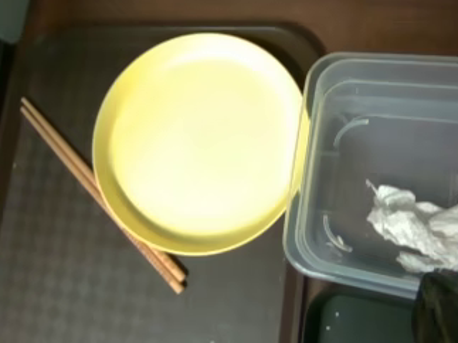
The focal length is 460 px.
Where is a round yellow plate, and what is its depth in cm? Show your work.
Position in the image: (194, 135)
Edges: (177, 253), (211, 35)
Size in pixels = √((211 - 177)² + (253 - 35)²) = 221 px
Physical size ≈ 18.8 cm
Distance = focal length × physical size / size in pixels = 460 × 18.8 / 221 = 39.1 cm
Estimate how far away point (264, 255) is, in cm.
36.0
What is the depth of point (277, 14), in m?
0.400
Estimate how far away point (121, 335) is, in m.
0.383
